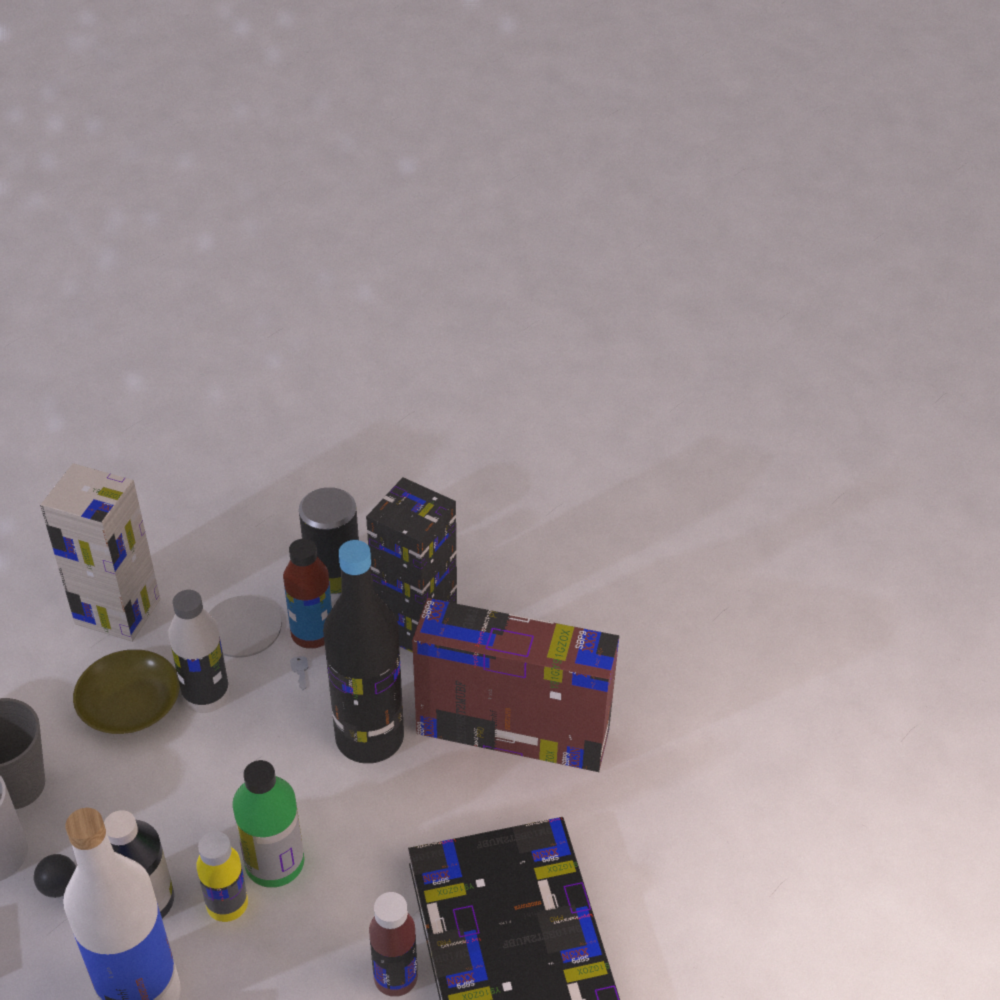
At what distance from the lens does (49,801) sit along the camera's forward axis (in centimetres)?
163.6

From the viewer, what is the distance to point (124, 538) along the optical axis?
169.9cm

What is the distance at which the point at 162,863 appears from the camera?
59.10 inches

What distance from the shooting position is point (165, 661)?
174.0cm

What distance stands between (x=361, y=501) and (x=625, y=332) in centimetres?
48.6

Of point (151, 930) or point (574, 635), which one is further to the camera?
point (574, 635)

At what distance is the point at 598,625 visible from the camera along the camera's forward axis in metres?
1.812

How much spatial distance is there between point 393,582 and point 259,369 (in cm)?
53.6

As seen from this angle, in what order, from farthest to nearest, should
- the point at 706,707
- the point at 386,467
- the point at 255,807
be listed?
the point at 386,467
the point at 706,707
the point at 255,807

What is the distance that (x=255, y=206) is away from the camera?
2.381 meters

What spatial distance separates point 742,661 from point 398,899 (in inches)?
21.69

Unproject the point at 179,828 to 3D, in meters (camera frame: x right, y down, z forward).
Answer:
(-0.335, 0.343, 1.615)

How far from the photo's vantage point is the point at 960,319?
2212 millimetres

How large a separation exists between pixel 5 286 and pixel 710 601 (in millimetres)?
1130

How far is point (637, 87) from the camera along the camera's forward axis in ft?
8.639

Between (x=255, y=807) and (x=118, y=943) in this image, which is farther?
(x=255, y=807)

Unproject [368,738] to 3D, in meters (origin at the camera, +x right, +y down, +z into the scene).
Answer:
(-0.140, 0.253, 1.640)
